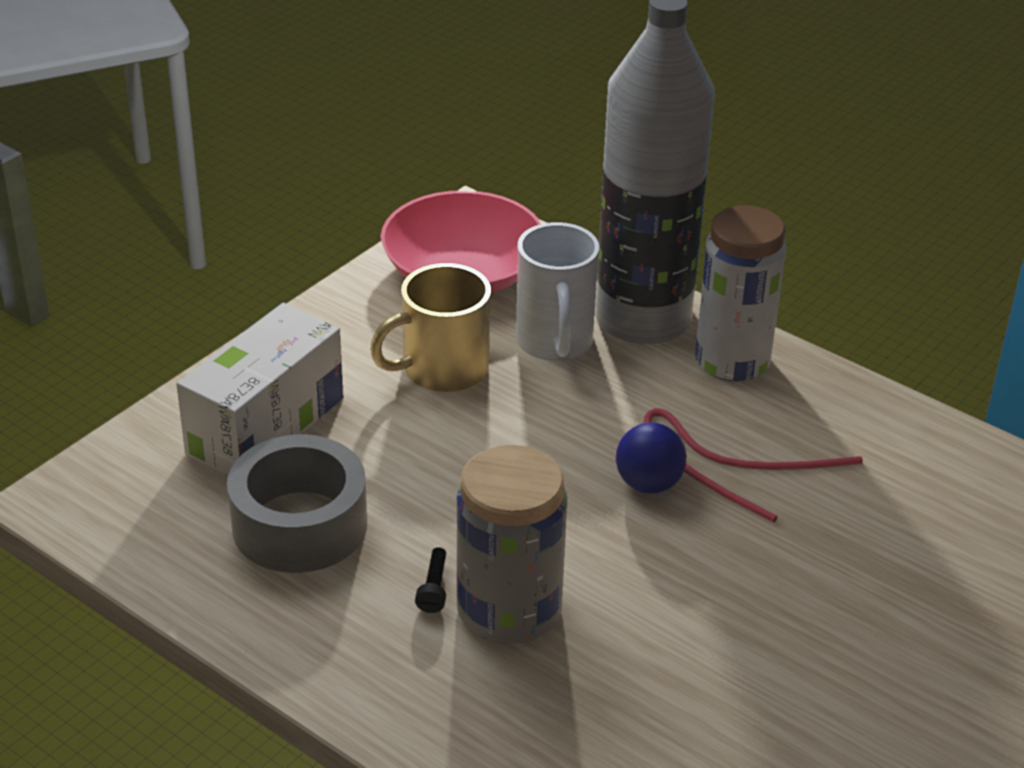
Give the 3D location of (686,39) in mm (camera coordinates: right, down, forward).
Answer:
(140, -277, 1474)

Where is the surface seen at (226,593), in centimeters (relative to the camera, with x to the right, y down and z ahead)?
(-21.4, 15.7, 137.6)

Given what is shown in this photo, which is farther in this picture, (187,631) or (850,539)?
(850,539)

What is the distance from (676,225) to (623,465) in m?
0.229

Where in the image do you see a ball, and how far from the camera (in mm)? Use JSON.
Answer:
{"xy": [651, 457], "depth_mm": 1433}

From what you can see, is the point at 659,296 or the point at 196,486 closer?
the point at 196,486

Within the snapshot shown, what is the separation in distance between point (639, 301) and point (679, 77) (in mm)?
214

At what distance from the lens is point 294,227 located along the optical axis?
3394 mm

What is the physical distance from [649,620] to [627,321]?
34.0cm

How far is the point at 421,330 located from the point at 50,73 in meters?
1.618

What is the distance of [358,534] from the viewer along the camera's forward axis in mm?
1410

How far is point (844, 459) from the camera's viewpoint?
4.914 ft

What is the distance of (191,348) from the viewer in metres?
3.107

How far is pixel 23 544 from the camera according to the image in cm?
141.9

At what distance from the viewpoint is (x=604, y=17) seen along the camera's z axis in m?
4.054

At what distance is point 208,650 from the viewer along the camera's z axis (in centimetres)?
133.1

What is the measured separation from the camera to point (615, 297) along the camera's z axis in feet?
5.265
